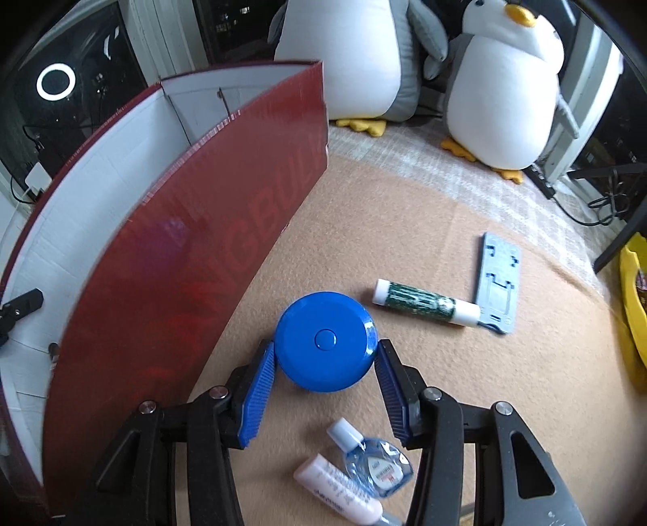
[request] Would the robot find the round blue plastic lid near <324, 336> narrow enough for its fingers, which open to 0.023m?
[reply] no
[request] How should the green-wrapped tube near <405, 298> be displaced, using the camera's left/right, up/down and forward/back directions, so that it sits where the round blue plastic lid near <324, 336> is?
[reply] left: 0.048m, down: 0.015m, back: 0.032m
